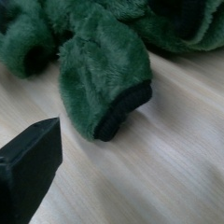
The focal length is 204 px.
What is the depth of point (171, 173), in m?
0.116
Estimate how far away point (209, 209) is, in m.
0.105
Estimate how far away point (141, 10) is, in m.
0.127
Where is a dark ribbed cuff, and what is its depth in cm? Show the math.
Location: (122, 112)
Edge pixels: (94, 138), (150, 80)
Span in the image = sqrt((150 - 94)^2 + (138 - 80)^2) = 81 px
True span ≈ 4.4 cm
Distance from the camera = focal length * true span / span in the image = 204 * 4.4 / 81 = 11.1 cm
